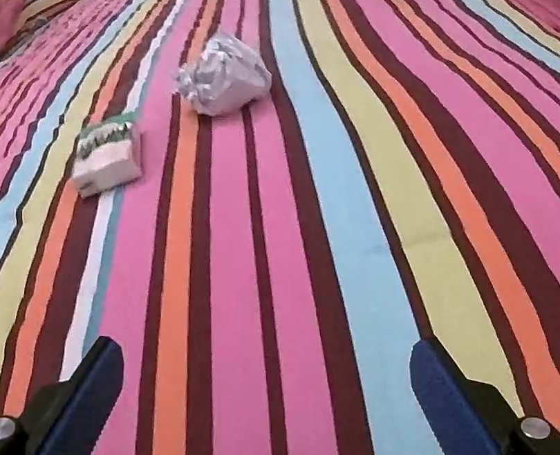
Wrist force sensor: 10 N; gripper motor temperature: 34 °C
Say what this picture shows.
A crumpled silvery ball and a small white and green box-like object lie on a colourful striped cloth, with two dark gripper fingers at the bottom corners.
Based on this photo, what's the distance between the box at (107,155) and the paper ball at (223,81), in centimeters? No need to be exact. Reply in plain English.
That's roughly 11 centimeters.
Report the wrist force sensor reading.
The wrist force sensor reads 10 N.
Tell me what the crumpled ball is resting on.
The crumpled ball is resting on a striped cloth.
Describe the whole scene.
A cloth with pink, dark brown, orange, light blue and yellowish stripes fills the view. A crumpled silvery ball and a small white block with a green side lie on it towards the back. The dark tips of a gripper reach in from the two lower corners.
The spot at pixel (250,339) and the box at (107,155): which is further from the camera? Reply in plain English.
It's the box at (107,155).
